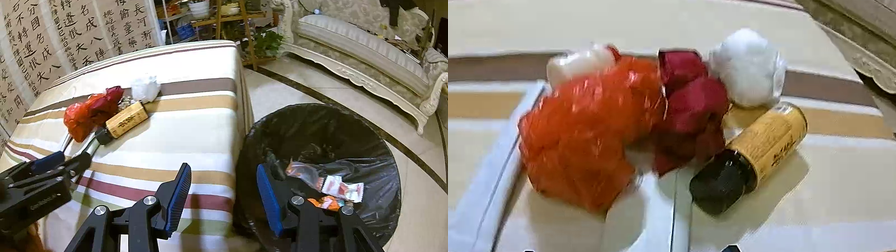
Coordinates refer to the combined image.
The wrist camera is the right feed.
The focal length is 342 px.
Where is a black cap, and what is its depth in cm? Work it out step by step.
Pixel: (722, 182)
Edges: (696, 205), (745, 161)
Size in the image = sqrt((745 - 696)^2 + (205 - 161)^2) = 66 px
Physical size: about 2.7 cm
Distance from the camera = focal length * physical size / size in the image = 342 * 2.7 / 66 = 14.0 cm
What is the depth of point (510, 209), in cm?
14.0
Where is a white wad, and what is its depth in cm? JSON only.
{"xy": [748, 71], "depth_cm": 17.0}
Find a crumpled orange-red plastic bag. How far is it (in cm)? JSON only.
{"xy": [587, 138], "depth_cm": 11.7}
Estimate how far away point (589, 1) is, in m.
0.265
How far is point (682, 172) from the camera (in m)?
0.148
